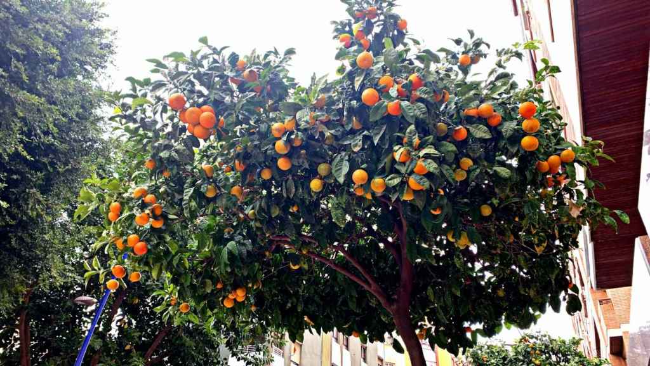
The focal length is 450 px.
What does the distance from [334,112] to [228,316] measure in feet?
7.68

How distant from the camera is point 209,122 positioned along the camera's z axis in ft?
10.1

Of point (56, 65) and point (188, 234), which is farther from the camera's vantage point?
point (56, 65)

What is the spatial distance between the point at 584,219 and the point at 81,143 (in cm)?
858

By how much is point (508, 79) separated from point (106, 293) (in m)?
8.20

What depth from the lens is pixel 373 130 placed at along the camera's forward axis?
291 cm

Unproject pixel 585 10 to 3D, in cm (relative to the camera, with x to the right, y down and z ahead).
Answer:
(188, -124, 322)

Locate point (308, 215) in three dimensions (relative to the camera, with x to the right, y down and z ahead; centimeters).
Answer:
(-13, 25, 335)

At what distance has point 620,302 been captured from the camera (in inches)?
385

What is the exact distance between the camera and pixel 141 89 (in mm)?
3281

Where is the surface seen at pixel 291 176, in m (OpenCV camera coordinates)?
(-0.24, -0.05, 3.17)

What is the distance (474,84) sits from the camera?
315 centimetres

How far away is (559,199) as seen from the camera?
3244 mm

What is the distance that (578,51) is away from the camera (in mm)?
3607

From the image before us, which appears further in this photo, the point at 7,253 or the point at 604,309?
the point at 604,309

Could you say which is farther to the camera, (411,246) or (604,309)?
(604,309)

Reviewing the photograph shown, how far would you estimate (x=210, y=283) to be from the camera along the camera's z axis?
3.62 meters

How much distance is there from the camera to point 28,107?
7.20 meters

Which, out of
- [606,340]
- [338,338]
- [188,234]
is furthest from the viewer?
[338,338]

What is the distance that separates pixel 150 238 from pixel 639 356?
527 cm

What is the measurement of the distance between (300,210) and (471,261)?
1787 mm

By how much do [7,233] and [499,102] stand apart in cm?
834

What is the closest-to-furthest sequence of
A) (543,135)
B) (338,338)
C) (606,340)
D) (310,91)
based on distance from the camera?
(543,135) < (310,91) < (606,340) < (338,338)
